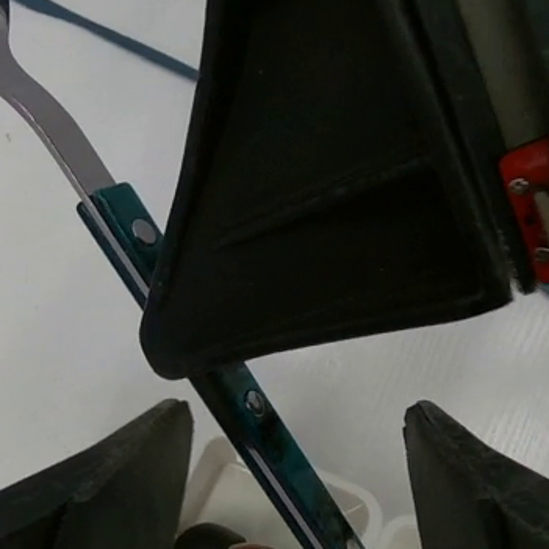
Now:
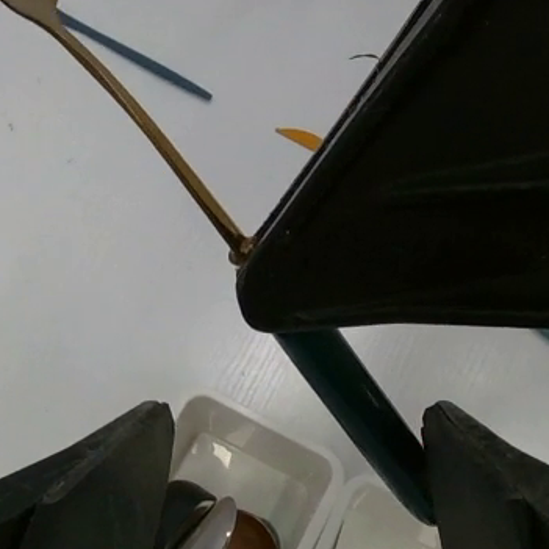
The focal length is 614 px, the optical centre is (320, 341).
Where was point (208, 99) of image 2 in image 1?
hidden
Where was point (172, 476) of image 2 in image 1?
[196, 515]
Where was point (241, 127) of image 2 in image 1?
hidden
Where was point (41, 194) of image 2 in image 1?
[45, 209]
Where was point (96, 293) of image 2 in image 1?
[109, 315]
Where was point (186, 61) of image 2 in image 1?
[191, 46]
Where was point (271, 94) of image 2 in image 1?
hidden
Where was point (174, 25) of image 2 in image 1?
[175, 6]
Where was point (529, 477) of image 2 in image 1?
on the gripper
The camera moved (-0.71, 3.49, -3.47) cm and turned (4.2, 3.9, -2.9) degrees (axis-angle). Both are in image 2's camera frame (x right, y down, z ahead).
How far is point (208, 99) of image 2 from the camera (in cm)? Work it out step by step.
Same point in image 1: hidden, so can't triangulate
Depth ≈ 46.1 cm
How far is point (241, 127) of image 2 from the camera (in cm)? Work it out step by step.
Same point in image 1: hidden, so can't triangulate
Depth ≈ 45.7 cm
